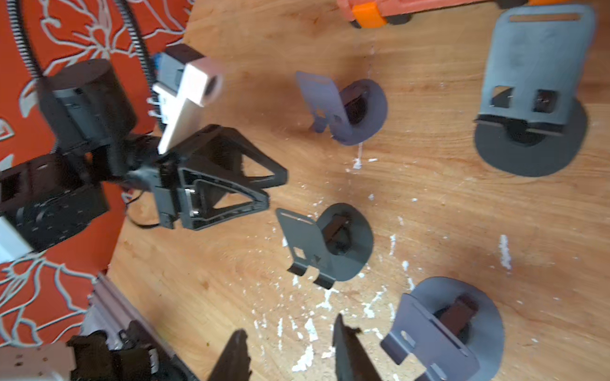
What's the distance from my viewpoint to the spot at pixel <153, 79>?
around 0.276 metres
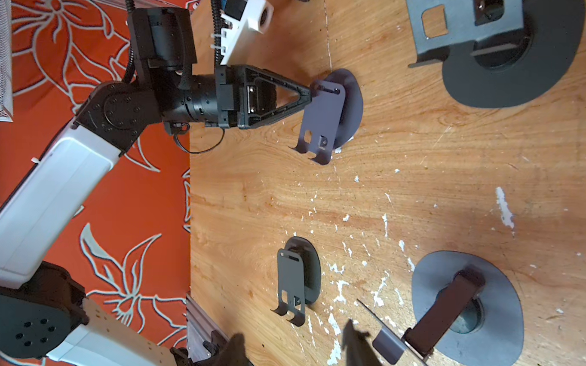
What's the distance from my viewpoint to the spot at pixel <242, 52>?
around 0.358 metres
